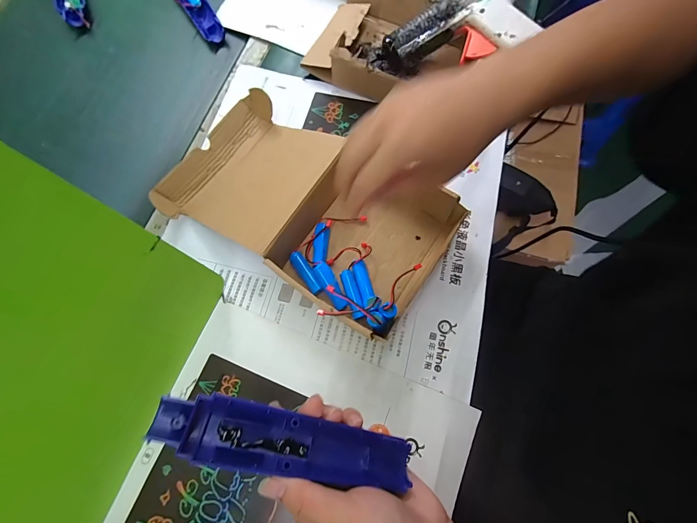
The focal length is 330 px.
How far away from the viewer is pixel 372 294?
35.4cm

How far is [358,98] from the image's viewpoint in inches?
17.66

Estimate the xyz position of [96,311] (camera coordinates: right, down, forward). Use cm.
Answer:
(-44.5, 8.9, 59.1)

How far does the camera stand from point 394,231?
0.385 metres

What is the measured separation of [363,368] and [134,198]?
0.364 m

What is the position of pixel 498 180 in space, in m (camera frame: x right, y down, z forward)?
(0.174, -0.094, 0.390)

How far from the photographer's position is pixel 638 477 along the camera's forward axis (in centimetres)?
32.3

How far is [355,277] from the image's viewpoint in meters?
0.357

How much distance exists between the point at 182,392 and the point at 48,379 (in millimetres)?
343

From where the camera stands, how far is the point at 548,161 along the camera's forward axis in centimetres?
85.1

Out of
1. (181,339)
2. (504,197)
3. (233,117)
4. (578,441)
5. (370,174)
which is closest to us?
(370,174)

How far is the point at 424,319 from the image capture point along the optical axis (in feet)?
1.160

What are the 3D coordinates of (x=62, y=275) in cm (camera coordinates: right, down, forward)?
(-50.3, 2.4, 58.9)

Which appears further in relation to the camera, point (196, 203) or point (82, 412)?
point (82, 412)

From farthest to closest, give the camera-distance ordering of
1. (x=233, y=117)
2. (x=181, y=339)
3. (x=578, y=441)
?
(x=181, y=339) → (x=233, y=117) → (x=578, y=441)

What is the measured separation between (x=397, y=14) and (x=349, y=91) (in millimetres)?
133

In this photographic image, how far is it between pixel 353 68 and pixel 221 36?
22.5 centimetres

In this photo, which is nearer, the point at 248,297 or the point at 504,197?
the point at 248,297

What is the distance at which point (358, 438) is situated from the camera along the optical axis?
236 millimetres

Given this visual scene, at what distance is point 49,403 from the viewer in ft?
1.628

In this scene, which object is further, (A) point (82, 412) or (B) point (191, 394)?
(A) point (82, 412)

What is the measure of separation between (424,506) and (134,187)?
47.5 centimetres

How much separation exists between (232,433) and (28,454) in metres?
0.437
